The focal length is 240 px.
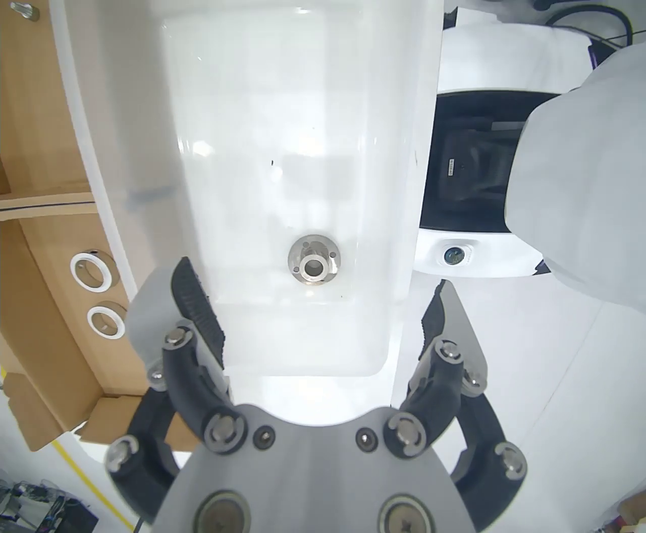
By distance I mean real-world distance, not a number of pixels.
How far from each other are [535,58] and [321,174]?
1.896 feet

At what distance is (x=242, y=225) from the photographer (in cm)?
24.6

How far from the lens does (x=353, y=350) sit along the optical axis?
315 millimetres

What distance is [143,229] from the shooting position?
18.0cm

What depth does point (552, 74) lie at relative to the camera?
0.426 metres

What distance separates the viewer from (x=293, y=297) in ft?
0.920

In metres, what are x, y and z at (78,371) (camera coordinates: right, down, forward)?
(-0.344, 0.148, 0.327)

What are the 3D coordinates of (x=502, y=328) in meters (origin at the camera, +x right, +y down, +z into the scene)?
(0.909, 0.285, 1.134)

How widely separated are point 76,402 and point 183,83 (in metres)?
0.445

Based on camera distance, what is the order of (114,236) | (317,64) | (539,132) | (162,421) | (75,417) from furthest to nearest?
(75,417) → (539,132) → (317,64) → (114,236) → (162,421)

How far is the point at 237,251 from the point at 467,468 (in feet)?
0.796

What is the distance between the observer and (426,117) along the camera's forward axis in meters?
0.131

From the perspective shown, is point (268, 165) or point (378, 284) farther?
point (378, 284)

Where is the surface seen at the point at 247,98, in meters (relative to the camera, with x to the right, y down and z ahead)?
(-0.059, -0.147, 0.202)

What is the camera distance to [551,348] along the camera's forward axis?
119.5 cm

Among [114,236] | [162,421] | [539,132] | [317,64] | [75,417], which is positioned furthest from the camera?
[75,417]

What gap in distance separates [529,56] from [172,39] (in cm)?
63.9

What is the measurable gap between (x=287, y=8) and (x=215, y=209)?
0.177 meters

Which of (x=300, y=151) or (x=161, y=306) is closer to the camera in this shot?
(x=161, y=306)

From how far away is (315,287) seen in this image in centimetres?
27.6

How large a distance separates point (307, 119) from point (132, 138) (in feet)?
0.449

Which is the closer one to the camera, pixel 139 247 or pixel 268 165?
pixel 139 247

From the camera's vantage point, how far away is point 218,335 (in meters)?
0.095
